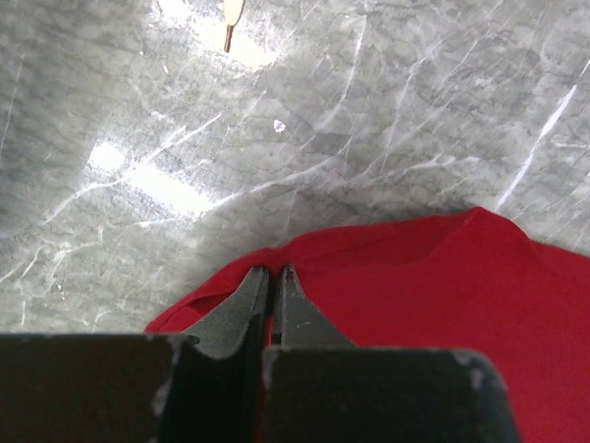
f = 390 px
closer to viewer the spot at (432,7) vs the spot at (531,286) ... The spot at (432,7)
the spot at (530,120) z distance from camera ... 0.228 m
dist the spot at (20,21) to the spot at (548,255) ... 0.338 m
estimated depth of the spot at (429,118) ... 0.225 m
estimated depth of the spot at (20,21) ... 0.200 m
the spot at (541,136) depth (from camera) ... 0.231 m
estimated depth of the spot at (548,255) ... 0.249 m
